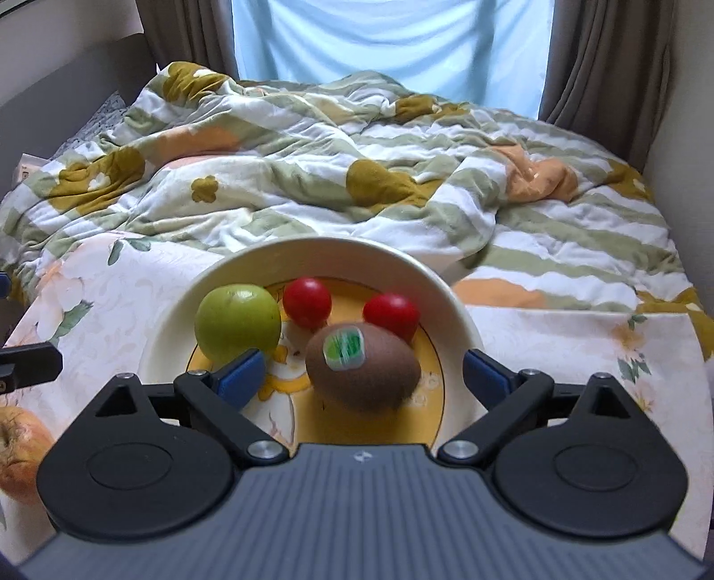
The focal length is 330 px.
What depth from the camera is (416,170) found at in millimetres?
690

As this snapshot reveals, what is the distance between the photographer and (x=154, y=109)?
2.612ft

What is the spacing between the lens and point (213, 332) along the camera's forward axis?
168mm

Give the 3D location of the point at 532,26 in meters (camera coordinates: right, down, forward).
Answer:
(0.638, -0.921, 0.853)

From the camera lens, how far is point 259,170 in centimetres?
61.9

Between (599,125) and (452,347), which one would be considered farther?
(599,125)

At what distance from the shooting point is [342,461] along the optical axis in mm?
54

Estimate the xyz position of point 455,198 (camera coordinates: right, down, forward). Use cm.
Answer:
(15.3, -12.1, 51.2)

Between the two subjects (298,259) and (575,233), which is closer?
(298,259)

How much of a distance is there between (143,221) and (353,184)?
1.467ft

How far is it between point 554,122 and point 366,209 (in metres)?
0.919

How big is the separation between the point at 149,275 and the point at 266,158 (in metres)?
0.449

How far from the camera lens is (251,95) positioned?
2.565 ft

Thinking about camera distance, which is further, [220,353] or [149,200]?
[149,200]

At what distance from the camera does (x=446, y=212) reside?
476mm

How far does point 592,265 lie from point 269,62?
144.8cm

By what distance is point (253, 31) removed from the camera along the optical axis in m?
1.124
